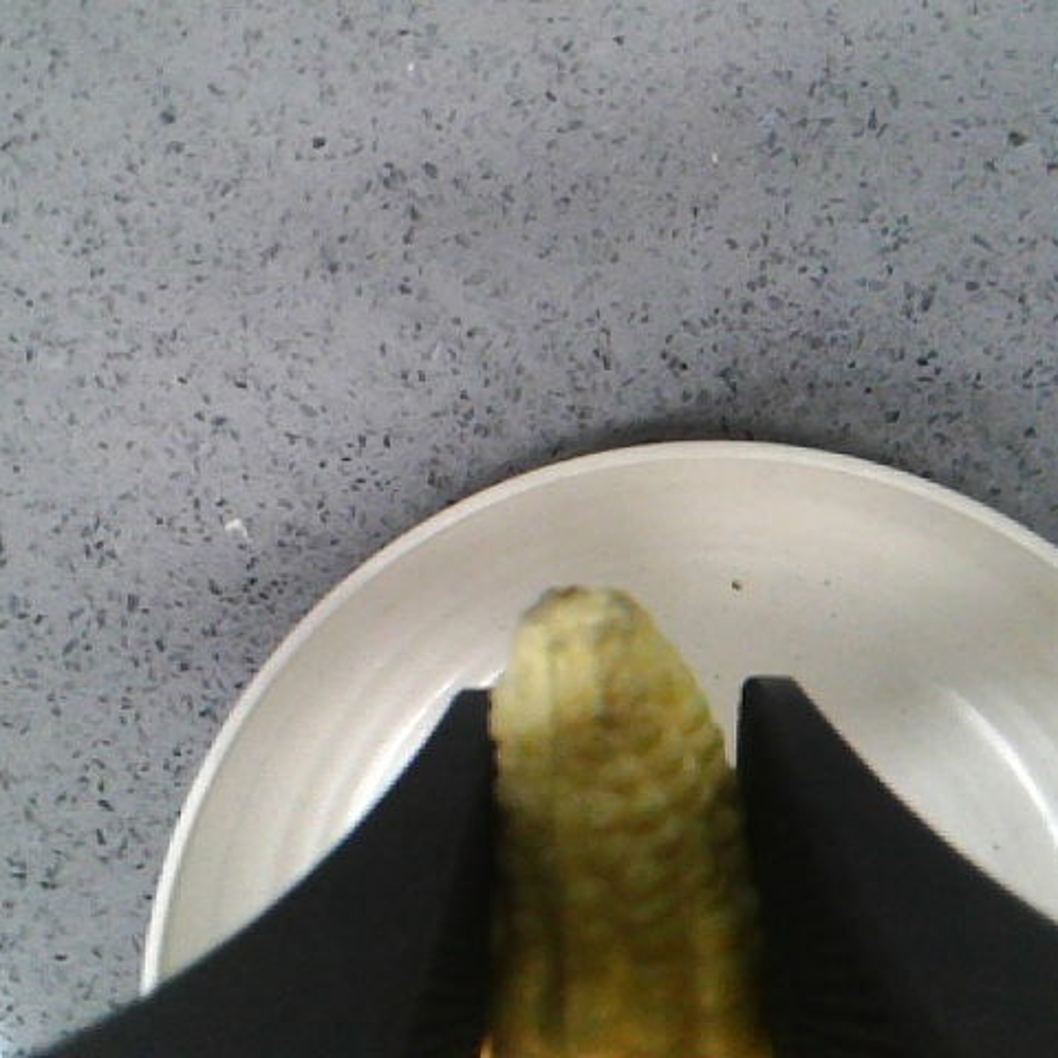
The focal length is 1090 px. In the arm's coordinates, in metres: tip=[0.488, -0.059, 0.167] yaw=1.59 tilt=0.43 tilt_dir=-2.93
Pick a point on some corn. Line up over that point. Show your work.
Corn: pixel (627, 898)
Going straight down, the gripper lands at: (626, 758)
Error right in the image ≈ 0.002 m
Error up in the image ≈ -0.009 m
Image right, in the arm's axes = (cos(yaw), sin(yaw)) = (cos(1.59), sin(1.59)) = (-0.019, 1.000)
Image up, in the arm's axes = (-sin(yaw), cos(yaw)) = (-1.000, -0.019)
Move = error right · image right + error up · image up = 0.002 · (-0.019, 1.000) + (-0.009) · (-1.000, -0.019) = (0.009, 0.002) m
Target = tip + move = (0.488, -0.059) + (0.009, 0.002) = (0.497, -0.057) m
Distance to move = √(0.009² + 0.002²) = 0.009 m
Already lined up (within 0.02 m)? 0.009 < 0.02, so yes
